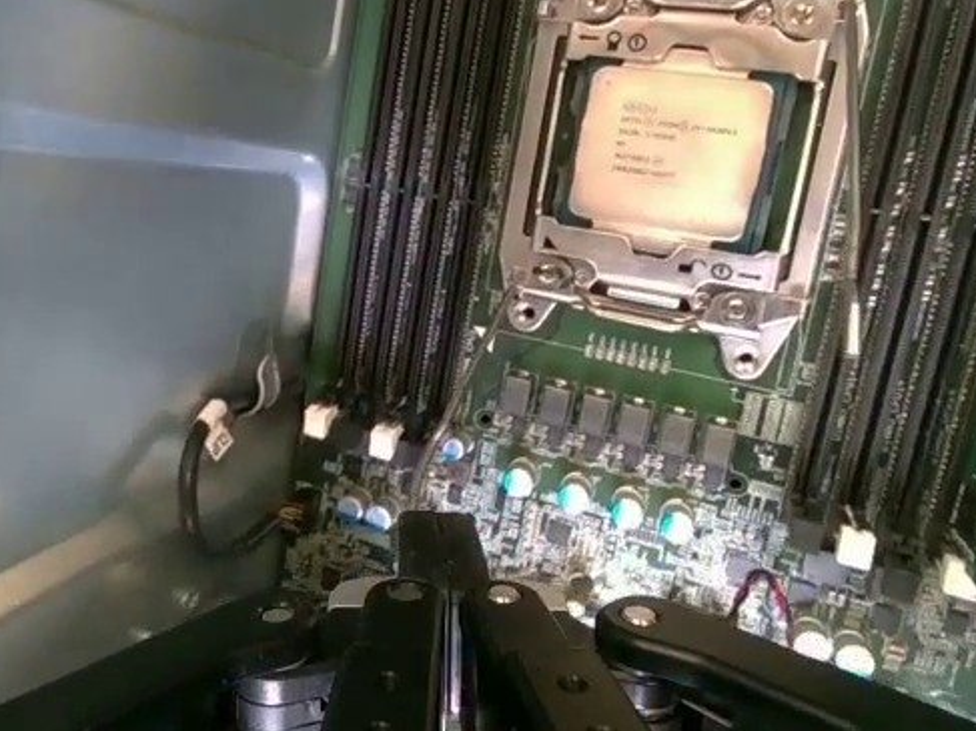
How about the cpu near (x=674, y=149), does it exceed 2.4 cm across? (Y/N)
Y

